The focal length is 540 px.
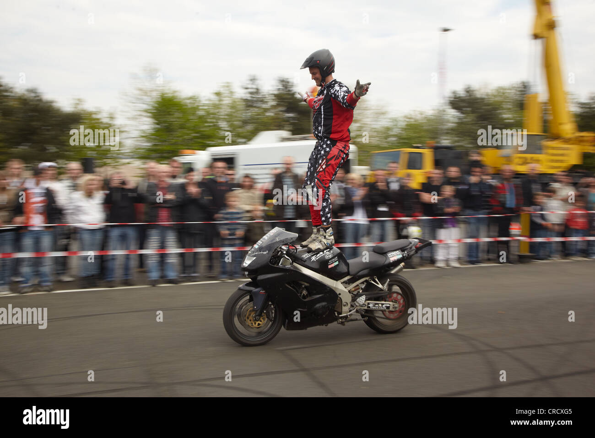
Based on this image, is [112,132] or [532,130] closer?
[532,130]

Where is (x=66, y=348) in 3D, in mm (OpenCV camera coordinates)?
(-2264, 1268, 5305)

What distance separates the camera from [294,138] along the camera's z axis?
1648 centimetres

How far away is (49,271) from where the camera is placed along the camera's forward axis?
8.37 m

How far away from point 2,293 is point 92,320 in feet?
8.41

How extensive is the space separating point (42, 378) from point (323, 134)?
338 centimetres

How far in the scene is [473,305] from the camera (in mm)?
7148

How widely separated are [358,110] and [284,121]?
7441 millimetres

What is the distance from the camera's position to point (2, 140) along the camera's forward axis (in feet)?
97.6

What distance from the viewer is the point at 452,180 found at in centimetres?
1120

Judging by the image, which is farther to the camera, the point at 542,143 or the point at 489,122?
the point at 489,122

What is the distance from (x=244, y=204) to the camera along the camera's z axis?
9.91m

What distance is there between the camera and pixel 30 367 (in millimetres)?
4727

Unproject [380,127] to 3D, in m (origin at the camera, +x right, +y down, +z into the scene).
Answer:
(7.76, -8.62, 50.81)

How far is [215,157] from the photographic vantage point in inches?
666

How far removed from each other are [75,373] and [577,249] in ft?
36.3

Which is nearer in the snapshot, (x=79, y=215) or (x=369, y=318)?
(x=369, y=318)

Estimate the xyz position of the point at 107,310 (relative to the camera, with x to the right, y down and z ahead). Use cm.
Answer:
(-245, 118, 698)

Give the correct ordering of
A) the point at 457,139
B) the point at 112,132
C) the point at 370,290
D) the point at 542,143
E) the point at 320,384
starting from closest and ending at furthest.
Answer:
the point at 320,384 → the point at 370,290 → the point at 542,143 → the point at 112,132 → the point at 457,139

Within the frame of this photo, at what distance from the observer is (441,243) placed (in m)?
10.7

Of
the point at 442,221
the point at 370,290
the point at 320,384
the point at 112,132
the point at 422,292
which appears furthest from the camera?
the point at 112,132

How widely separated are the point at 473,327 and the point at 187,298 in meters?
3.90

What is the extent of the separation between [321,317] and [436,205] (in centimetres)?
609
